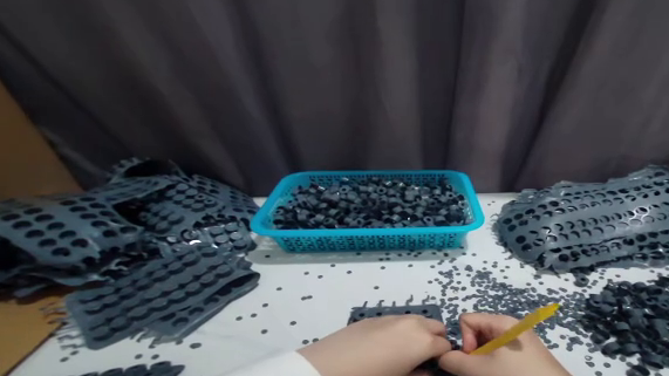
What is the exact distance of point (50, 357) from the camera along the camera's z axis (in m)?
0.387

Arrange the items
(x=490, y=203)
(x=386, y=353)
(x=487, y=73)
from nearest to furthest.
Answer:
(x=386, y=353) < (x=487, y=73) < (x=490, y=203)

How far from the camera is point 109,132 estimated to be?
0.659 meters

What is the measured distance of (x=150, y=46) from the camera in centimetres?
53.1

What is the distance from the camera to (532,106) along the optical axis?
0.491m

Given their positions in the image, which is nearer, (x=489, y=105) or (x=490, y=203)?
(x=489, y=105)

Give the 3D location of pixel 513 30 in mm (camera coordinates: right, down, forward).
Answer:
(205, -238, 416)

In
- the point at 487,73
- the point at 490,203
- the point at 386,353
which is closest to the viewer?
the point at 386,353

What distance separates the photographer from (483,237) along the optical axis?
464 millimetres

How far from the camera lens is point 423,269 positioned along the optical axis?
0.420 meters

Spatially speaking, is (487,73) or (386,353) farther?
(487,73)

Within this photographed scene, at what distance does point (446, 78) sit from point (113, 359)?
525 millimetres

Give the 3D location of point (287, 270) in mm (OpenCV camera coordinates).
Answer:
(-54, 135, 459)

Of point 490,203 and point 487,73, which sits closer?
point 487,73

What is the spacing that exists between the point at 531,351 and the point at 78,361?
39.7 cm

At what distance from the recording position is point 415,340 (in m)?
0.230

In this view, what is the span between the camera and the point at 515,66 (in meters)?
0.448

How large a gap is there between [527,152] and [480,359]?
1.474ft

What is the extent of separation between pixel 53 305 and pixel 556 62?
2.284 feet

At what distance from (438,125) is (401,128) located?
5.5cm

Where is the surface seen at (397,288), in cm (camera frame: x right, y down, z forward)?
(6.9, 15.0, 39.3)

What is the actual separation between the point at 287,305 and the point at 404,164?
0.323m

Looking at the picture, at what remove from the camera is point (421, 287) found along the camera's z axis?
0.388m
